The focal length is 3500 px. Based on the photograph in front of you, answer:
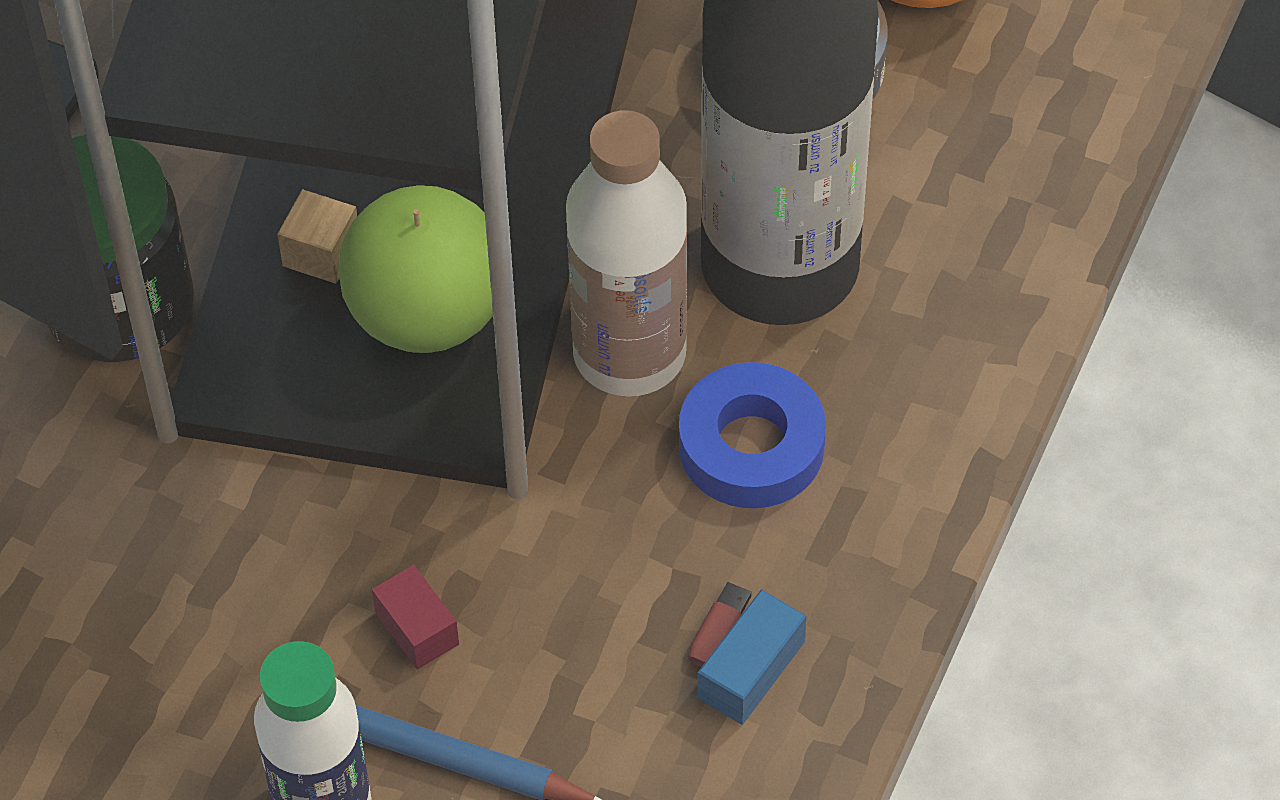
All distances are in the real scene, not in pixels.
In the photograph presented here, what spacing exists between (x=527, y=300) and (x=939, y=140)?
0.223m

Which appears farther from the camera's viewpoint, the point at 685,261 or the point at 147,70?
the point at 685,261

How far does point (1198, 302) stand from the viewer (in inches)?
106.27

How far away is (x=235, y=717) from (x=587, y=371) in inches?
9.17

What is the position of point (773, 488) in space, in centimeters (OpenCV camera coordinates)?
(6.0, 4.0, 158.2)

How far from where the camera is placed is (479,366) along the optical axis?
5.321 feet

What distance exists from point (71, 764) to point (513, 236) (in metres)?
0.330

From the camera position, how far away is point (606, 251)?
5.025 ft

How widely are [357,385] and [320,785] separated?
0.232 meters

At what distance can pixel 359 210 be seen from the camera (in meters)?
1.670

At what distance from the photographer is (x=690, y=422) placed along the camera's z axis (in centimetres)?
159.7

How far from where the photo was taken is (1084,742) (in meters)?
2.498

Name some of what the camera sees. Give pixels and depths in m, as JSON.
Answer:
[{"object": "bottle", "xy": [308, 728], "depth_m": 1.424}]

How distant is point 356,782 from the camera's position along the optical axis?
4.841 feet

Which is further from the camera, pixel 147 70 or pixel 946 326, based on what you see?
pixel 946 326

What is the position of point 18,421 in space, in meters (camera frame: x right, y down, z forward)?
(-0.288, 0.010, 1.624)

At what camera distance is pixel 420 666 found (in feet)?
5.090
